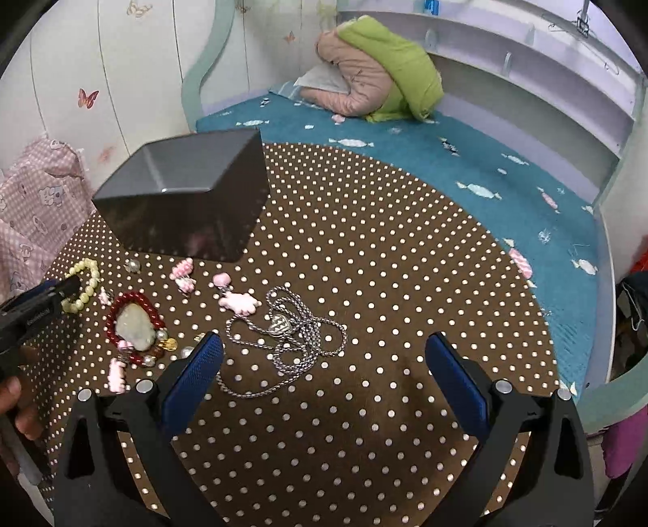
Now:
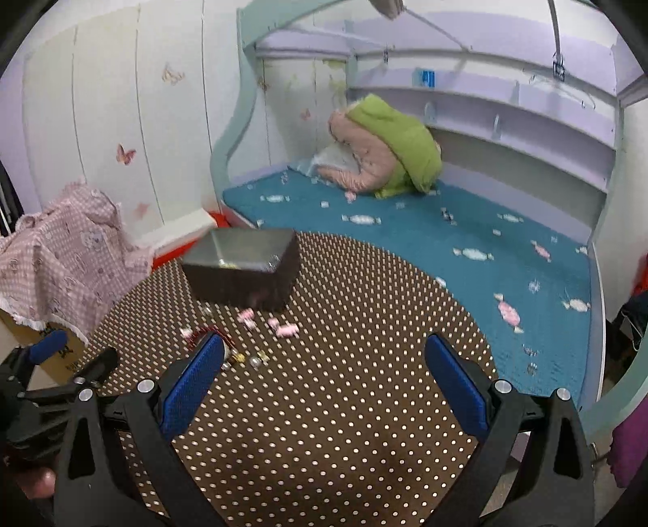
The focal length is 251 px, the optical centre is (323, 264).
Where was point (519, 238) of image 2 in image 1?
[525, 182]
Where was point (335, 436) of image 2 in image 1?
[327, 489]
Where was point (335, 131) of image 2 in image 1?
[323, 52]
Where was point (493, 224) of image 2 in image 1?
[497, 162]
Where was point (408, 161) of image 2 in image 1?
[405, 85]
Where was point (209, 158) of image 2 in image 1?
[180, 87]
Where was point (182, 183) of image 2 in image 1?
[150, 117]
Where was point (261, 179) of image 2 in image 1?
[239, 105]
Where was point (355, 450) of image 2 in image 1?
[361, 507]
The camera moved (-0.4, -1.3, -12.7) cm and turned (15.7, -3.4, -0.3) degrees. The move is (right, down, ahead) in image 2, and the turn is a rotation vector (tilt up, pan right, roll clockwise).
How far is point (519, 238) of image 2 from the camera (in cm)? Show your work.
Match in image 1: (525, 182)
Lens distortion: too large to triangulate
Depth ~ 91.4 cm
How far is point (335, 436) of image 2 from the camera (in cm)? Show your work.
Match in image 1: (327, 489)
Lens distortion: too large to triangulate
Depth ~ 18.3 cm
